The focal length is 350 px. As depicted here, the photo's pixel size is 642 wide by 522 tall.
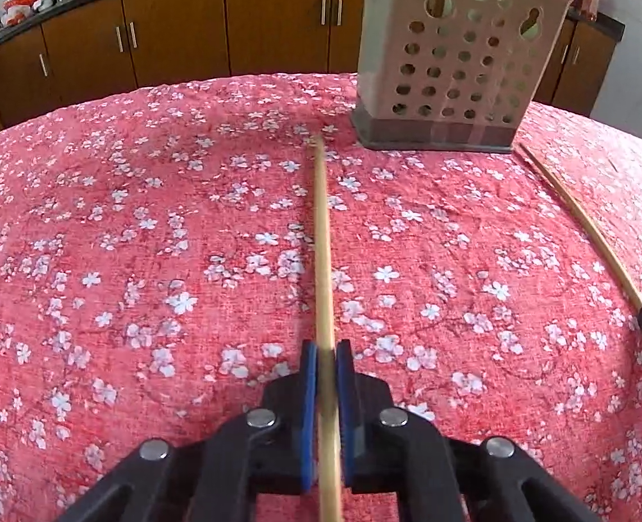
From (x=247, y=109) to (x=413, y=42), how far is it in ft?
0.467

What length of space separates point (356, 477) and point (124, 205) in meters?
0.188

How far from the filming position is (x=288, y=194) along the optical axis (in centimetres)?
18.9

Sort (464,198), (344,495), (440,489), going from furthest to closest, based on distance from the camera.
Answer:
(464,198) → (344,495) → (440,489)

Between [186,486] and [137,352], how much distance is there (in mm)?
78

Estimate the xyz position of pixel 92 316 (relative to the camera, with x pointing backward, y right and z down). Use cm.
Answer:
(-13.3, -10.6, 2.5)

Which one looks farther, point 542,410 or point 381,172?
point 381,172

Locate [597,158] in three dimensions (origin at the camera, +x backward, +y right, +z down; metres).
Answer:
(-0.264, 0.289, -0.109)

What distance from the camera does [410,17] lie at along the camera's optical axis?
0.496 feet

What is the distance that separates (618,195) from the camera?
0.739ft

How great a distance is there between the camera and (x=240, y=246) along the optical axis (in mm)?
163

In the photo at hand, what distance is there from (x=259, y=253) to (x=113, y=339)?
7.9cm

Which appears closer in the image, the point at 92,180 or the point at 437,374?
the point at 437,374

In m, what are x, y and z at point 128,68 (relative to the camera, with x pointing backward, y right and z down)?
(-1.025, -0.741, -0.739)

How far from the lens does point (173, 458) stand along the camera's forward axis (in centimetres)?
6.3

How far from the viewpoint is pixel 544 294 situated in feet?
0.493

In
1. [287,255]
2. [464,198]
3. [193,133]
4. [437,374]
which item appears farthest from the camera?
[193,133]

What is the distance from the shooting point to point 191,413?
0.111m

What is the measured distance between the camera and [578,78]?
4.020 ft

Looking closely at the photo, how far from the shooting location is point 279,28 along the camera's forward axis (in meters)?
1.044

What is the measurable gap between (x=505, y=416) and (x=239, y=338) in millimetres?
112

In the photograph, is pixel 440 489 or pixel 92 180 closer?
pixel 440 489

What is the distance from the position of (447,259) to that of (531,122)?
0.247m
